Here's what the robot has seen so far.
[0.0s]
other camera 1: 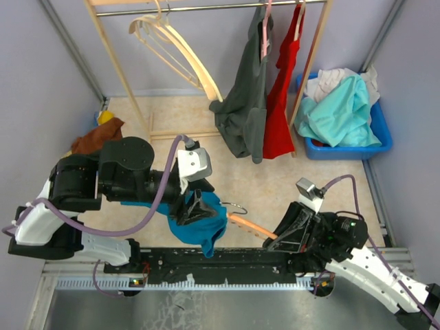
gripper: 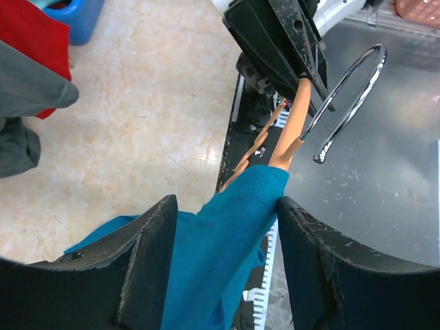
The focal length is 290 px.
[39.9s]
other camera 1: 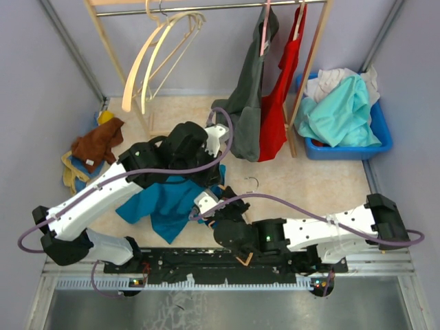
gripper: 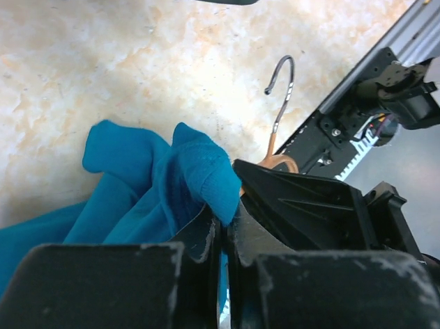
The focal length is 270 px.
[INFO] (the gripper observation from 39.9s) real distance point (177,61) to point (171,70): 1.6 cm
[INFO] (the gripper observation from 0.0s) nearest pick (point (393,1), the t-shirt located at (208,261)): The t-shirt located at (208,261)
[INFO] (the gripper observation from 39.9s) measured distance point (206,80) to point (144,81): 8.9 cm
